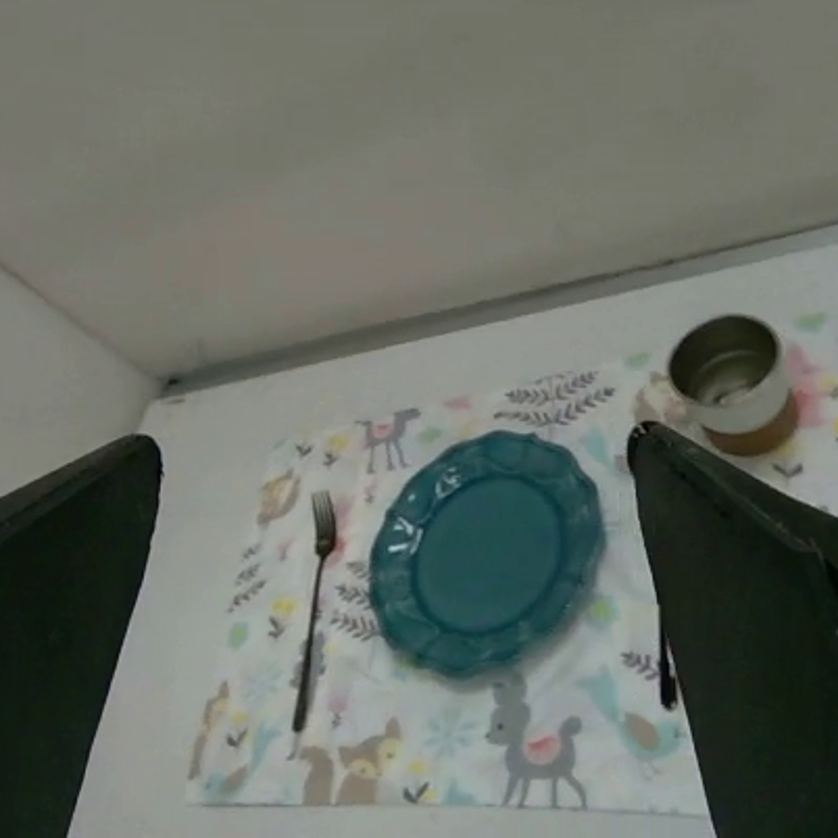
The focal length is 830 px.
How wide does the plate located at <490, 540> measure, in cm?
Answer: 20 cm
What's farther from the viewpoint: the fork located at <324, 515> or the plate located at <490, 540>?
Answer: the fork
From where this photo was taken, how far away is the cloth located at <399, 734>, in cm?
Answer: 61 cm
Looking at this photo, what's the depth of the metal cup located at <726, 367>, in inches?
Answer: 23 in
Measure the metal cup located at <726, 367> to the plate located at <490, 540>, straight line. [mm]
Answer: 227 mm
